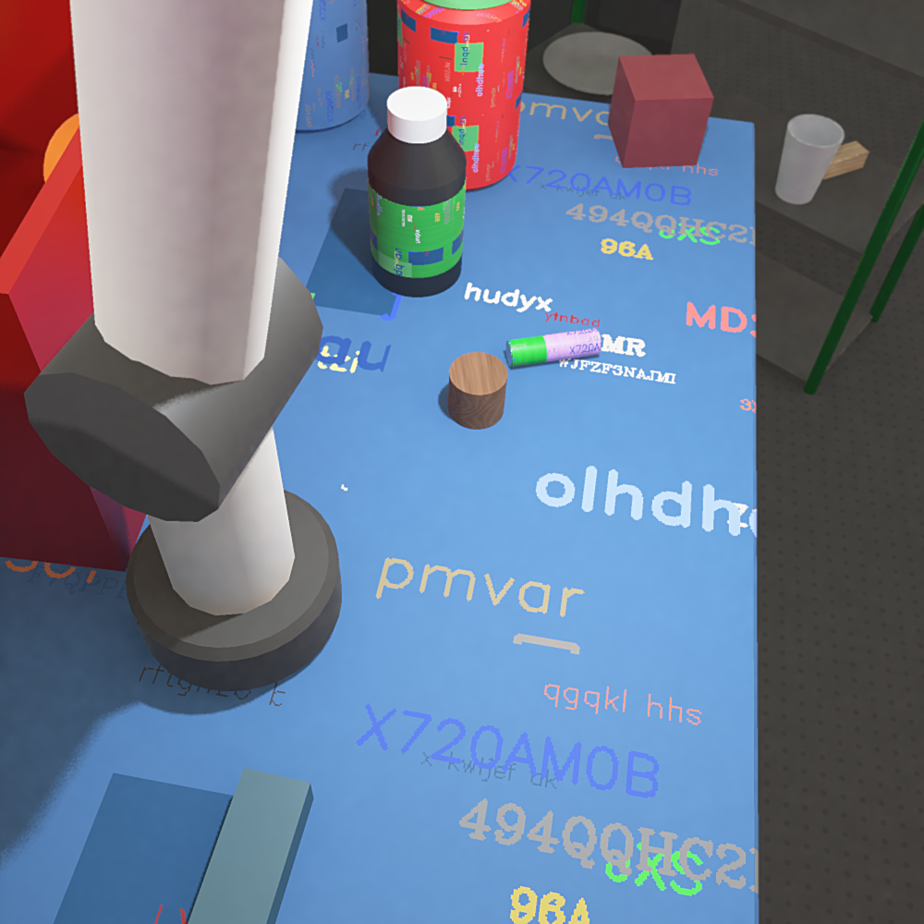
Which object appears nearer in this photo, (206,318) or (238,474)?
(206,318)

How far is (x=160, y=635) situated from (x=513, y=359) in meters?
0.235

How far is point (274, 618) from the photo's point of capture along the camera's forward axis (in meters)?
0.415

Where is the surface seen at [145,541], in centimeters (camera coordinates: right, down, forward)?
(-13.5, 3.4, 43.6)

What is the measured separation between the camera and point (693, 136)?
0.653m

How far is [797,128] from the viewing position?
1529 millimetres

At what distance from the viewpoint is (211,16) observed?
0.205 meters

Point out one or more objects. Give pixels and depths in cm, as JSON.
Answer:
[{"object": "battery", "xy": [553, 347], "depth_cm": 54.7}, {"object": "block", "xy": [659, 110], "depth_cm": 63.6}]

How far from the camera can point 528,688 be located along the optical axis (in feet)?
1.438

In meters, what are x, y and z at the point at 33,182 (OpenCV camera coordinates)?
(-0.264, -0.172, 0.631)

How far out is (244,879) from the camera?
37.0 centimetres

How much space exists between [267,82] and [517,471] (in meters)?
0.306

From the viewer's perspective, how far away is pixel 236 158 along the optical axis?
0.781ft

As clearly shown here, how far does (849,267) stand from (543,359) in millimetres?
1557

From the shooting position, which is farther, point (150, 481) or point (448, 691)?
point (448, 691)

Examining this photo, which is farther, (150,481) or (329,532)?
(329,532)

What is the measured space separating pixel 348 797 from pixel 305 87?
44.4 cm

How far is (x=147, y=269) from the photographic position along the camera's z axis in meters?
0.265
